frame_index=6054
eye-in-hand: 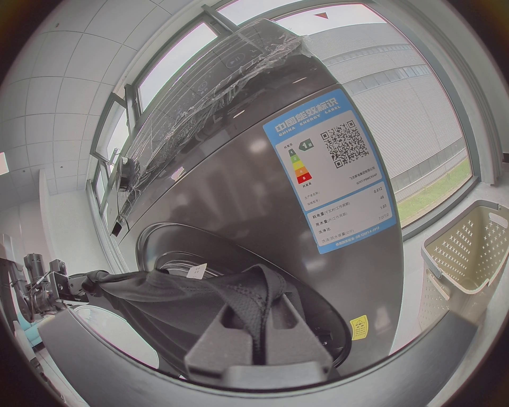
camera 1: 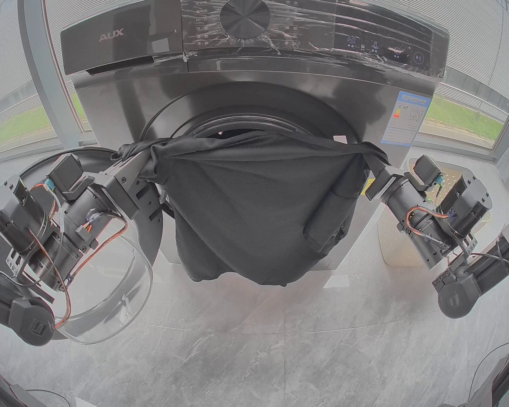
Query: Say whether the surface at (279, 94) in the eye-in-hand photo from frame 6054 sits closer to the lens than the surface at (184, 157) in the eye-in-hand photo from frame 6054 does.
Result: yep
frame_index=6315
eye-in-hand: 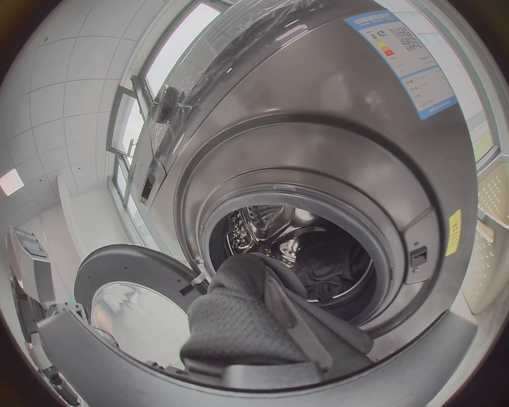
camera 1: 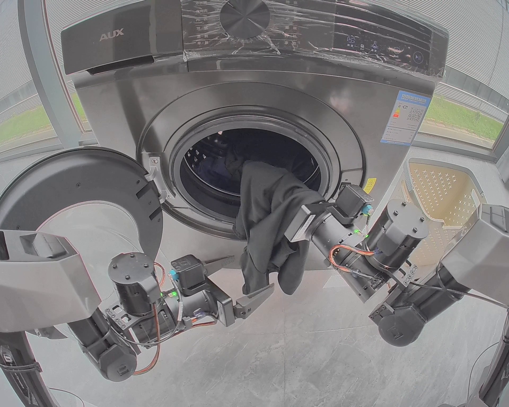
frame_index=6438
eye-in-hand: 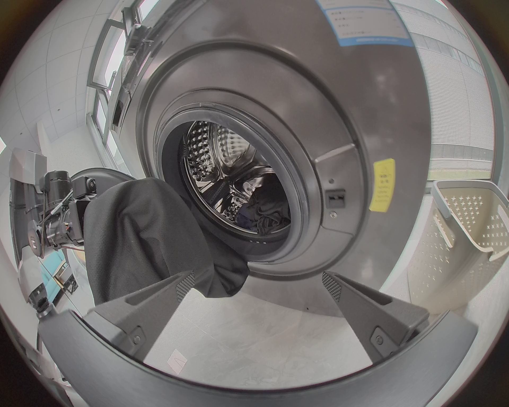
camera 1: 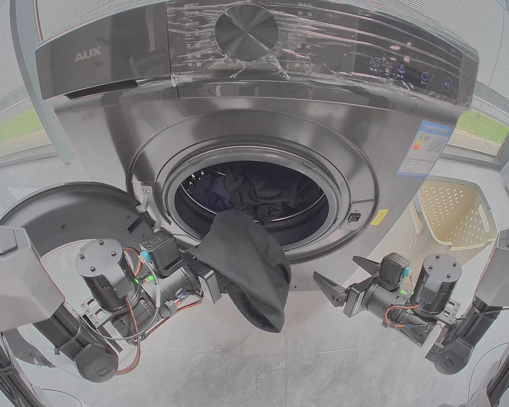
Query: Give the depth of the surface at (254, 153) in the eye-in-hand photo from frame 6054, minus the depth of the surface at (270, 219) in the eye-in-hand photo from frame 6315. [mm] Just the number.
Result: -402
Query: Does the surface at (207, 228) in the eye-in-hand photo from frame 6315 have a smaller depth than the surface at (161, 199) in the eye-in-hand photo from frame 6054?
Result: nope
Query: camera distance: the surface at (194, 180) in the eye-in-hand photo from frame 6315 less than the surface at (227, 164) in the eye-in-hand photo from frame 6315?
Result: nope
